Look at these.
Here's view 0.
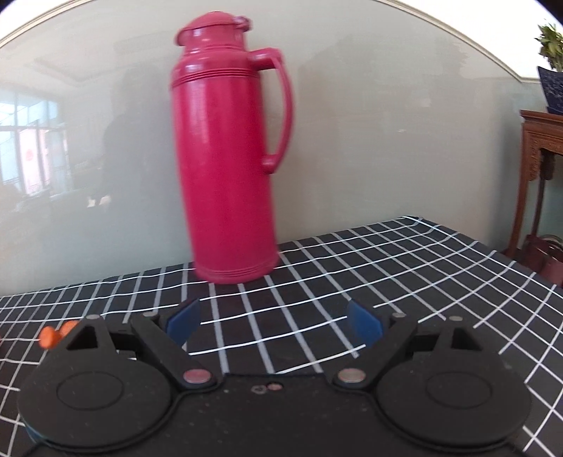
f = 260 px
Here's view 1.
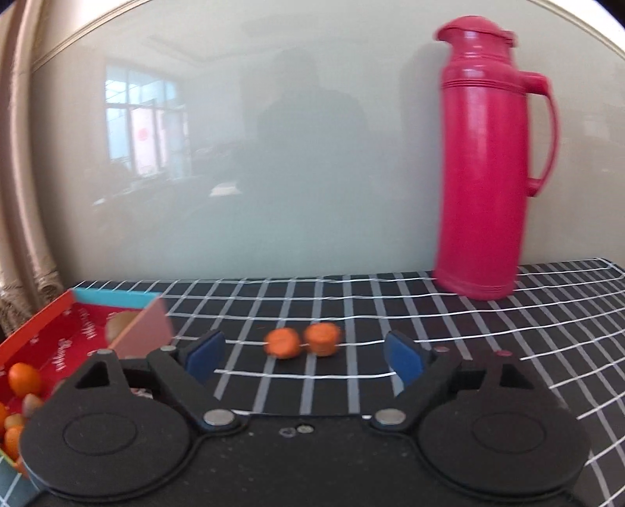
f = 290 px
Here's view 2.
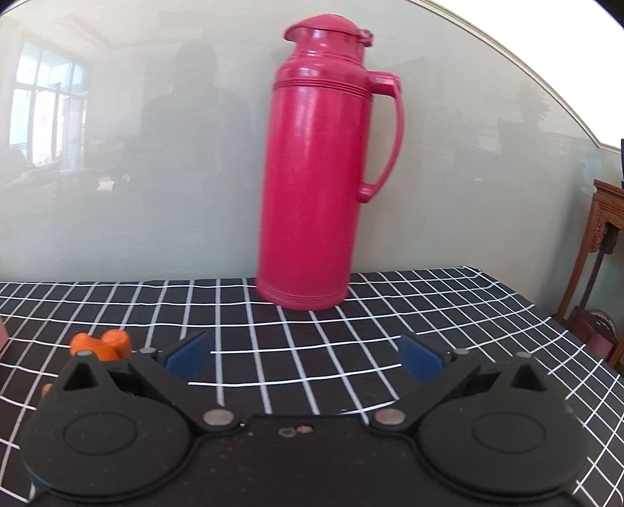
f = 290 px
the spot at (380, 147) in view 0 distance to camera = 499 mm.
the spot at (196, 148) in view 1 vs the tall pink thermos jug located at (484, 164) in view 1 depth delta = 127 mm.
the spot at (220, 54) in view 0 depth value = 261 mm.
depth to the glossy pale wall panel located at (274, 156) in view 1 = 415 mm.
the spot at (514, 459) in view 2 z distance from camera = 35 mm.
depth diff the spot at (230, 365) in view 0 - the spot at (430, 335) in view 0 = 144 mm.
